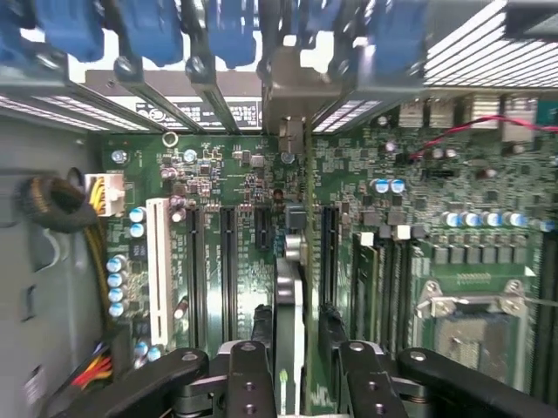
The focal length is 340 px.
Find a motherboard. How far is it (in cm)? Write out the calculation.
Location: (421, 247)
Edges: (112, 279), (540, 260)
Apparent size = sqrt((540 - 112)**2 + (279 - 260)**2) = 428 px
Actual size ~ 26.7 cm
Distance from the camera = focal length * actual size / apparent size = 340 * 26.7 / 428 = 21.2 cm
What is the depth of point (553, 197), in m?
0.22
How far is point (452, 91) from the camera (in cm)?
17.5
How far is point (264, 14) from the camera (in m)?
0.08
